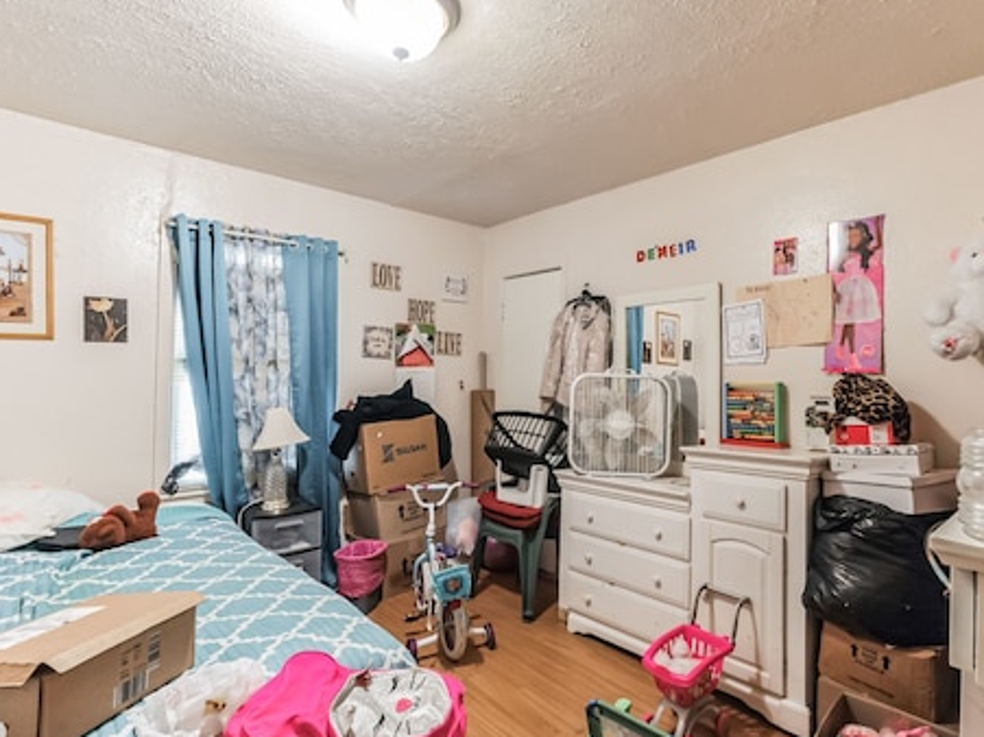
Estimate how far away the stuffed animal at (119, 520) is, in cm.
202.0
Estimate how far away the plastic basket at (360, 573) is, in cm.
281.8
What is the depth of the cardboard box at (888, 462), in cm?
186.4
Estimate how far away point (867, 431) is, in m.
1.94
